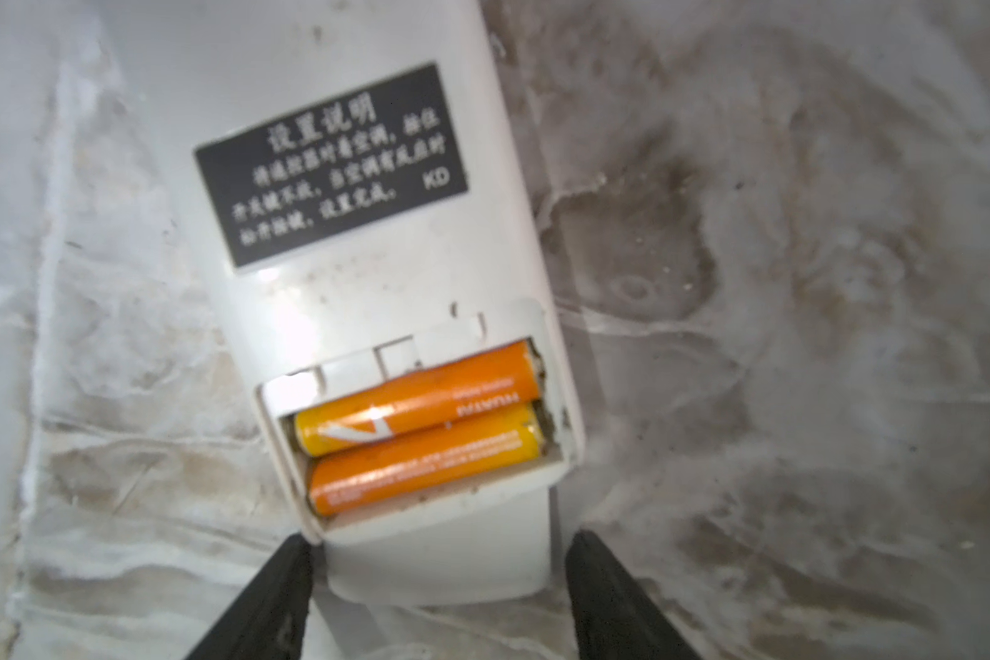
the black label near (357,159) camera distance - 6.1 cm
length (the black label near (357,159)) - 3.7 cm
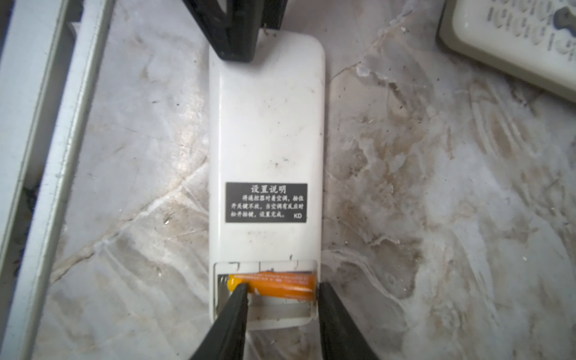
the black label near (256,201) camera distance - 9.2 cm
